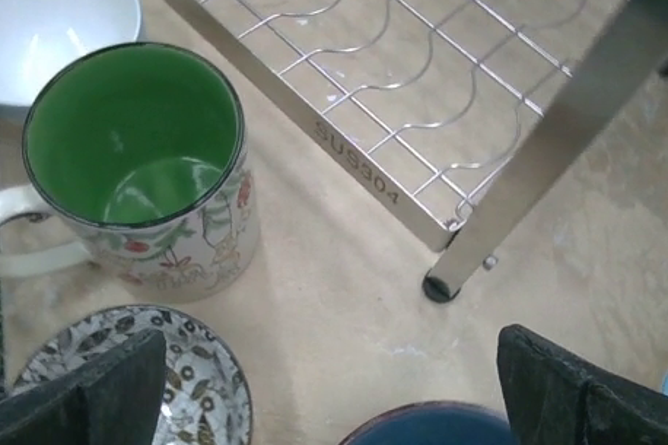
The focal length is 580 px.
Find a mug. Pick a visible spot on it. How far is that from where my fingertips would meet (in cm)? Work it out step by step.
Where the fingertips would meet: at (326, 338), depth ≈ 15.0 cm
Mug: at (134, 134), depth ≈ 33.2 cm
Ahead = object depth − fingertip depth = 33.2 − 15.0 = 18.2 cm
Right of the fingertips ≈ -11.3 cm
Down from the fingertips ≈ -9.9 cm
Straight-line distance = √(ahead² + right² + down²) = √(18.2² + (-11.3)² + (-9.9)²) = 23.6 cm
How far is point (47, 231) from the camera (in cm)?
36.3
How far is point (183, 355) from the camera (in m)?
0.313
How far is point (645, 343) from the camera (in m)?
0.358
